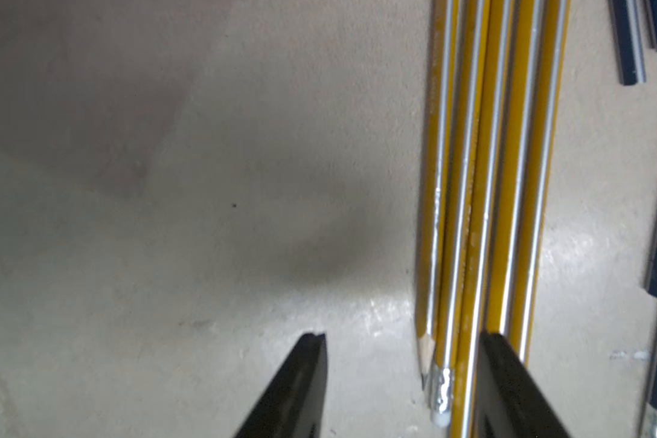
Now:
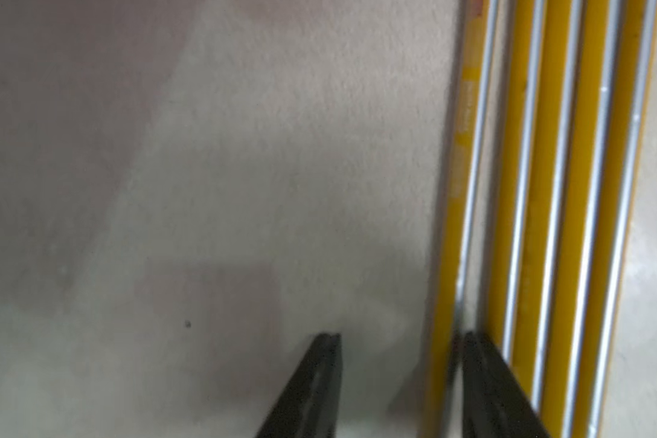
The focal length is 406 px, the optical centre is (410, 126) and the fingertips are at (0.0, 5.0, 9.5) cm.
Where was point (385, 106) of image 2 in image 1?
[383, 43]
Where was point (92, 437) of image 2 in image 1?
[156, 294]
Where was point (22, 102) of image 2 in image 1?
[111, 33]
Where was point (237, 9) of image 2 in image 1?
out of view
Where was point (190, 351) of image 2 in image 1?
[235, 226]
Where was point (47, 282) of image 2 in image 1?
[125, 172]
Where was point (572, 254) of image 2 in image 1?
[514, 153]
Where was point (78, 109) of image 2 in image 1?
[155, 40]
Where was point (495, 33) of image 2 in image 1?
out of view
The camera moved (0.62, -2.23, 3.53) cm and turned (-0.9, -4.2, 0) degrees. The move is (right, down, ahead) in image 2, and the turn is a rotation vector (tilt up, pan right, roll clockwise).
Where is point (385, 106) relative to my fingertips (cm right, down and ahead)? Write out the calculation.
Match in image 1: (383, 43)
Lens distortion: small
With the camera's turn undone = (383, 43) rotated by (0.9, 4.2, 0) degrees = (413, 37)
Shift in y = 37 - 106 = -69 px
Pixels from centre = 37 - 126 = -89 px
Depth = (focal length × move down - pixels from centre × move ahead) / shift = (406 × (-2.23) - (-89) × 3.53) / (-69) = (-905.38 - (-314.17)) / (-69) = -591.21 / (-69) = 8.6 cm
Right of the camera = (x - centre x) × depth / focal length = (385 - 410) × 8.6 / 406 = -0.5 cm
Down from the camera = (y - centre y) × depth / focal length = (106 - 126) × 8.6 / 406 = -0.4 cm
From the fingertips = (right, down, depth) - fingertips = (-0.5, -0.4, 8.6) - (0.0, 5.0, 9.5) = (-0.5, -5.4, -0.9) cm
Between the fingers? no
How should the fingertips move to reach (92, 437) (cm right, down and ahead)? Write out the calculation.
Match in image 1: (156, 294)
Lens distortion: small
With the camera's turn undone = (156, 294) rotated by (0.9, 4.2, 0) degrees = (197, 280)
Shift in y = 280 - 437 = -157 px
Pixels from centre = 280 - 126 = 154 px
Depth = (focal length × move down - pixels from centre × move ahead) / shift = (406 × (-2.23) - 154 × 3.53) / (-157) = (-905.38 - 543.62) / (-157) = -1449 / (-157) = 9.2 cm
Right of the camera ≈ -7.3 cm
Down from the camera ≈ 6.6 cm
From the fingertips = (right, down, depth) - fingertips = (-7.3, 6.6, 9.2) - (0.0, 5.0, 9.5) = (-7.3, 1.6, -0.3) cm
Between the fingers? no
